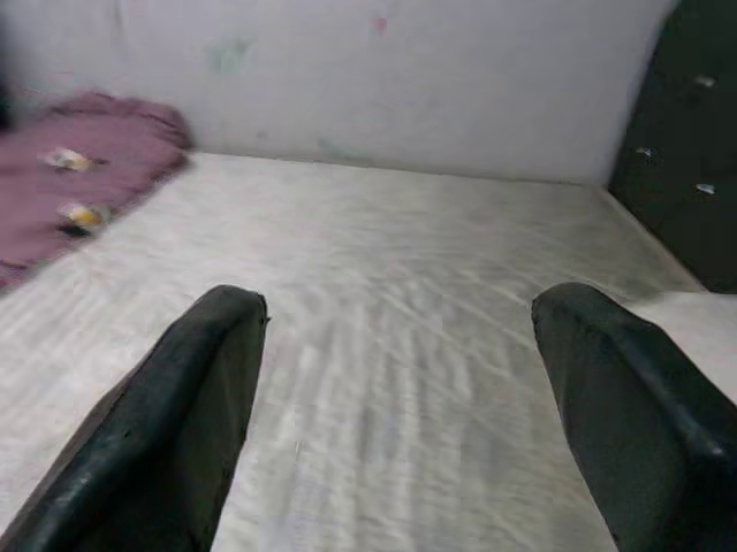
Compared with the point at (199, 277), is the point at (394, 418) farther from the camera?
No.
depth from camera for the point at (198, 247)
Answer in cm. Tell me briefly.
Approximately 91.8 centimeters.
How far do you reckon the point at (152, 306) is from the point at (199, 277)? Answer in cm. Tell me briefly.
About 10.2 centimeters apart.
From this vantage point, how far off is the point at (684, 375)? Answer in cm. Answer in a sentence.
The point at (684, 375) sits about 6.6 centimeters away.
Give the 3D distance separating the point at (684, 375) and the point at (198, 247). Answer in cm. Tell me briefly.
Around 93.5 centimeters, point to point.
